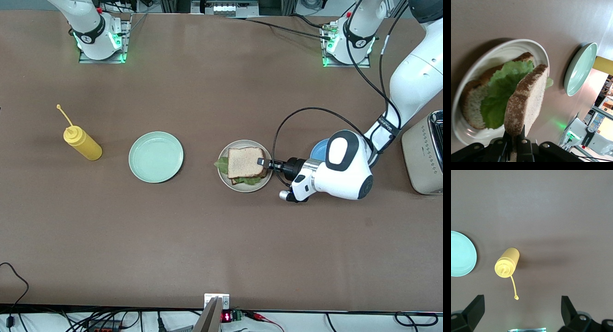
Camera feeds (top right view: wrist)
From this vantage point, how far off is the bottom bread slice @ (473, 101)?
17 centimeters

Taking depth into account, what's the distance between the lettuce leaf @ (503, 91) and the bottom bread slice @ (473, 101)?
5 centimeters

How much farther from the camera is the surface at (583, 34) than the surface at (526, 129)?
25 centimeters

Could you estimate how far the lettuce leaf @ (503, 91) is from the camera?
19 centimeters

